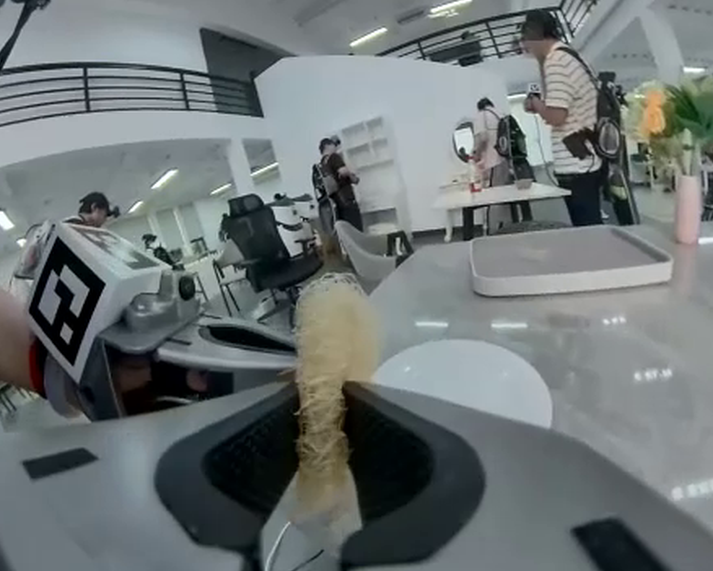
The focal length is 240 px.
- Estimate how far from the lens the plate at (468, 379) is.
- 21.6cm
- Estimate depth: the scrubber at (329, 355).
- 11.4cm
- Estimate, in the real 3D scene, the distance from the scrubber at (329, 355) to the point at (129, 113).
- 401.3cm
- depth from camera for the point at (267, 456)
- 7.4cm
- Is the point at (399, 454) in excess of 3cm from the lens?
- yes
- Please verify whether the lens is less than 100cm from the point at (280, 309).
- no
